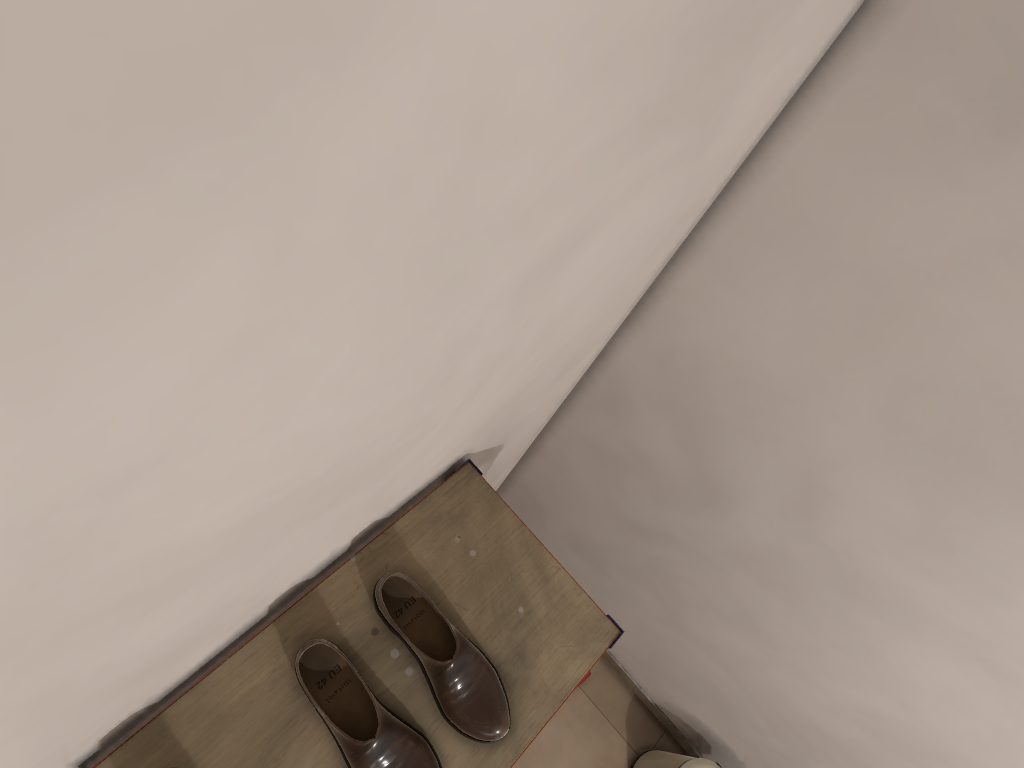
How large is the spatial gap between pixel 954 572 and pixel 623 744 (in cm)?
172.2

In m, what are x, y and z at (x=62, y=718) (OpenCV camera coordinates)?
(-0.426, 0.317, 0.536)

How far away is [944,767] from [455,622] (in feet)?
3.953

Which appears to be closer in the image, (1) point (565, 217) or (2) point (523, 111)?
(2) point (523, 111)

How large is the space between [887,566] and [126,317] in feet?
4.132

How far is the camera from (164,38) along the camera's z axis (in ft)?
0.512

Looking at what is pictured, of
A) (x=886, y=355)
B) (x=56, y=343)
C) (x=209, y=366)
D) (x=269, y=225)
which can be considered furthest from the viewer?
(x=886, y=355)

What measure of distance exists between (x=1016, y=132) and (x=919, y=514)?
0.617 metres

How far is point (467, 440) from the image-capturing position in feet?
3.136

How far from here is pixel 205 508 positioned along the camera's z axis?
409mm

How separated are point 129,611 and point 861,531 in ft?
3.760

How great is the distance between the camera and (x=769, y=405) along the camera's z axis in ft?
3.468

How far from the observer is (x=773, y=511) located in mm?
1202

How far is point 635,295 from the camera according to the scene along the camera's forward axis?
1067mm

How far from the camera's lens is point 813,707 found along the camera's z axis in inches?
58.79

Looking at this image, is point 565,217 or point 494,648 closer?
point 565,217

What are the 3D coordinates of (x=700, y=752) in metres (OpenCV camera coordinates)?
(0.740, 1.446, 2.218)

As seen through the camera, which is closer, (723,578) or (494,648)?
(494,648)

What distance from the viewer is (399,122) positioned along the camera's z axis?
24.9 centimetres

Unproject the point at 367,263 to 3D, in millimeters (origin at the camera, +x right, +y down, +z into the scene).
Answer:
(-81, -68, 317)

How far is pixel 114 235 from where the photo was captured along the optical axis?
19.1 centimetres

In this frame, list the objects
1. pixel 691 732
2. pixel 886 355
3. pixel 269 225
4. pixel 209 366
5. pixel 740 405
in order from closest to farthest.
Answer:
pixel 269 225, pixel 209 366, pixel 886 355, pixel 740 405, pixel 691 732

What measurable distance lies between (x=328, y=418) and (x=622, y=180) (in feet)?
1.098
